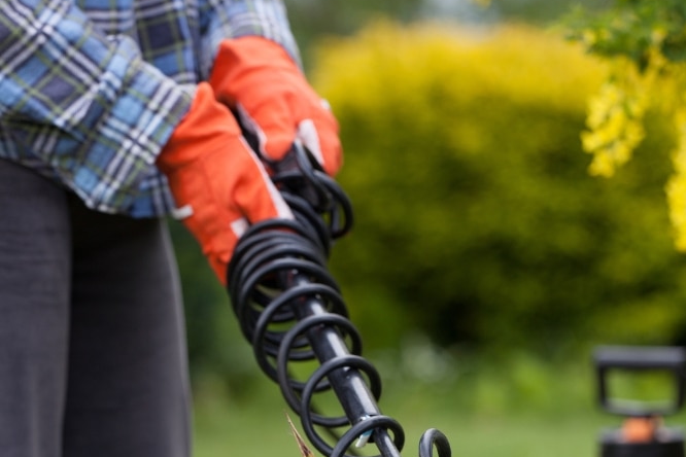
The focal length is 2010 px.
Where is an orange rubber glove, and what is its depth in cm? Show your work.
Position in the image: (216, 179)
Edges: (199, 85), (224, 283)
Size in pixels = sqrt((224 - 199)**2 + (283 - 85)**2) = 200 px
Physical size ~ 18.1 cm
Distance from the camera = focal length * physical size / size in pixels = 2010 * 18.1 / 200 = 181.9 cm
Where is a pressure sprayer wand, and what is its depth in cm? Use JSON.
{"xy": [332, 340], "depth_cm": 170.0}
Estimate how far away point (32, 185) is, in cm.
182.3
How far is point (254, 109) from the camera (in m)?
1.916
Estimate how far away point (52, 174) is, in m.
1.831
